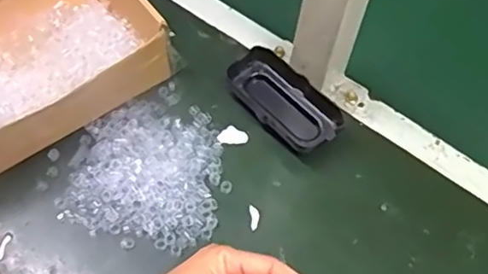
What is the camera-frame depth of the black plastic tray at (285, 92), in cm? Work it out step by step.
Edge pixels: (239, 59), (329, 141)
Physical size across the line of sight ≈ 10.8 cm
Size in pixels = √((329 - 239)² + (141 - 59)²) = 122 px
Focal length ≈ 580 px
Depth = focal length × physical size / size in pixels = 580 × 10.8 / 122 = 51.3 cm
